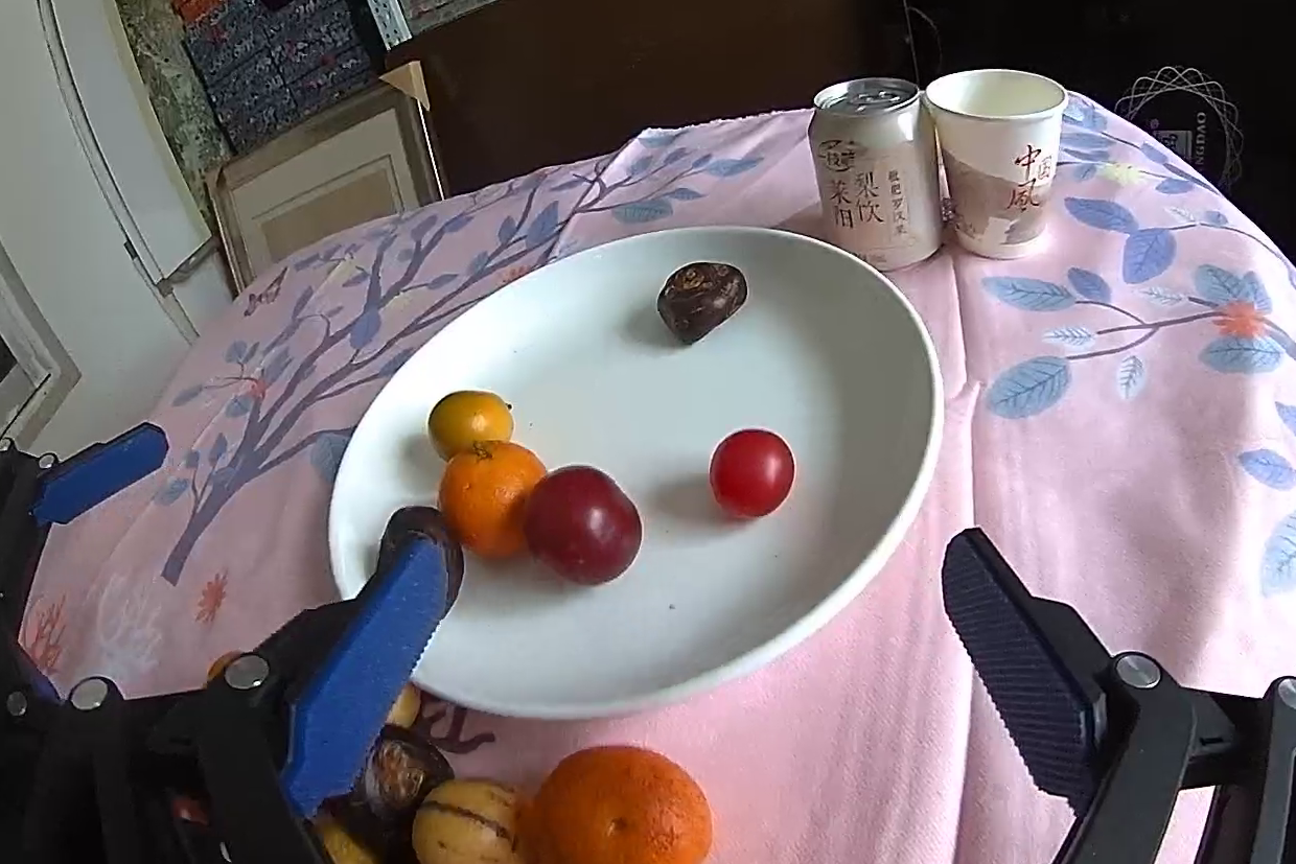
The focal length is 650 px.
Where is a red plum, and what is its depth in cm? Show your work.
Pixel: (581, 522)
Endpoints: (538, 483), (625, 570)
Apparent size = √((625 - 538)² + (570 - 483)²) = 123 px
Physical size ≈ 4.0 cm
Distance from the camera = focal length × physical size / apparent size = 650 × 4.0 / 123 = 21.1 cm
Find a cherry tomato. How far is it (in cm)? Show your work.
Pixel: (750, 471)
Endpoints: (740, 431), (764, 516)
Apparent size = √((764 - 740)² + (516 - 431)²) = 88 px
Physical size ≈ 3.0 cm
Distance from the camera = focal length × physical size / apparent size = 650 × 3.0 / 88 = 22.2 cm
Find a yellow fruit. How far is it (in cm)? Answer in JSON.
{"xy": [470, 423], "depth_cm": 25.8}
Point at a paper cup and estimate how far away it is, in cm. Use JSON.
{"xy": [997, 163], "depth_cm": 26.7}
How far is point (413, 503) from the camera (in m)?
0.266
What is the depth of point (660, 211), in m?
0.434
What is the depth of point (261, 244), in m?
1.193
